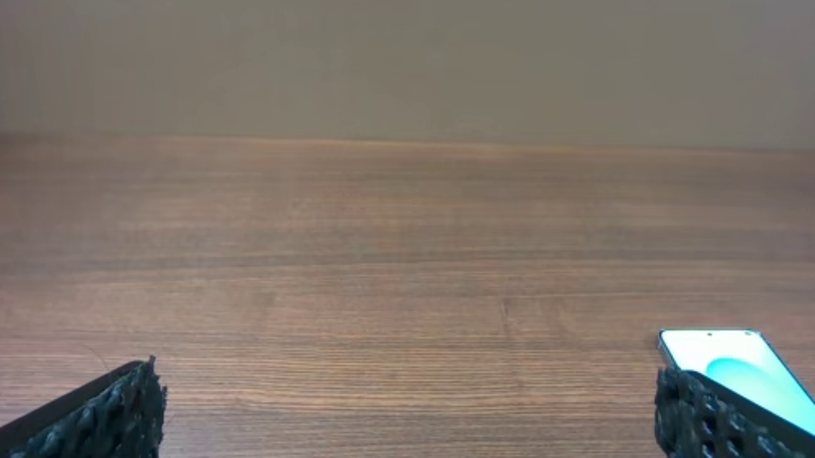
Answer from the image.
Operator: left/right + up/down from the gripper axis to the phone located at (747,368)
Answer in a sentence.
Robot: The alignment correction needed for the phone located at (747,368) in the gripper frame is 202 mm right and 161 mm down.
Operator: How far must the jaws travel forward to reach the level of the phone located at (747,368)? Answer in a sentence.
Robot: The fingertips would draw level with the phone located at (747,368) after a forward move of 176 mm.
